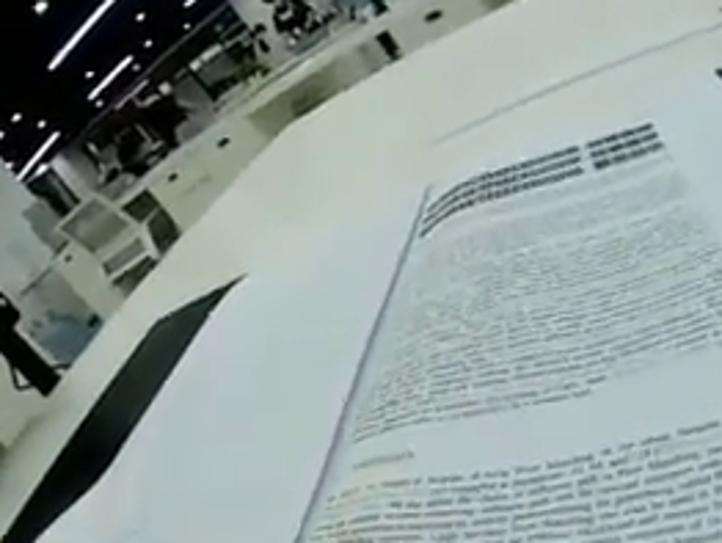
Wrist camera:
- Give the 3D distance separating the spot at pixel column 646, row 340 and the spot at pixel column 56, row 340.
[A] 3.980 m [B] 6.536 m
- A
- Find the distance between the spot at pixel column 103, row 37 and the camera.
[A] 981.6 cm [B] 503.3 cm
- B
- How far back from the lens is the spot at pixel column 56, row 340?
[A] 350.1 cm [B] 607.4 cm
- A
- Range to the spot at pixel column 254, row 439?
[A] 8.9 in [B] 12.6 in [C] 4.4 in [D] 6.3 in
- A
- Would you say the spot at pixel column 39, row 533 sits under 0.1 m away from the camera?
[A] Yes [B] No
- B
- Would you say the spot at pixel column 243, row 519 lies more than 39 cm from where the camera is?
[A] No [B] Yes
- A
